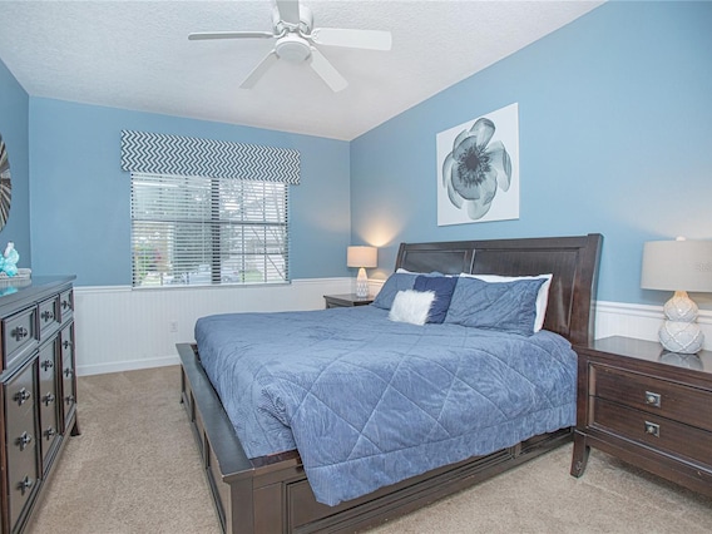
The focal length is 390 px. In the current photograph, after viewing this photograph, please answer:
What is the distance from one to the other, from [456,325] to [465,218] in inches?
45.5

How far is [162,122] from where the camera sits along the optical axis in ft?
13.3

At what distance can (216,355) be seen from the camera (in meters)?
2.14

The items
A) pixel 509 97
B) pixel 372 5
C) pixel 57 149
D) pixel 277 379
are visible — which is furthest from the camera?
pixel 57 149

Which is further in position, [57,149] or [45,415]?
[57,149]

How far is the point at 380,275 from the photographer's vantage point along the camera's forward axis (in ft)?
15.3

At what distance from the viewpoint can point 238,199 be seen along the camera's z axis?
454 centimetres

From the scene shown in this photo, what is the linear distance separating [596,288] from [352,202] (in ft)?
10.5

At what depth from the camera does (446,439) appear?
1.74m

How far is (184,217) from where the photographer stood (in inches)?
167

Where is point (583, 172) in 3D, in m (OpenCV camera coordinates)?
(1.48, -0.62, 2.64)

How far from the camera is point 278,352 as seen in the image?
1847 millimetres

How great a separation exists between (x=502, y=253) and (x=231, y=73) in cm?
263

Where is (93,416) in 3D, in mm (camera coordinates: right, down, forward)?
(-1926, 1098, 2795)

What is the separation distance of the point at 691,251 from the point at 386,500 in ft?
5.78

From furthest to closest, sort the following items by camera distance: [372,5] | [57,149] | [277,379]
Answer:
[57,149]
[372,5]
[277,379]

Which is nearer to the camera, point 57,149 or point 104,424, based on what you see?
point 104,424

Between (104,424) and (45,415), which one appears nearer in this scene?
(45,415)

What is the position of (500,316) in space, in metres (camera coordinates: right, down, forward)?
(0.90, 0.31, 2.51)

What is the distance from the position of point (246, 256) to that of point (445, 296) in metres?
2.62

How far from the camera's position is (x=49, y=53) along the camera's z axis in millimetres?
2786

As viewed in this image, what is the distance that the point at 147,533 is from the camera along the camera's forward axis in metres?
1.63

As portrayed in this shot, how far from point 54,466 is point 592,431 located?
2793 mm
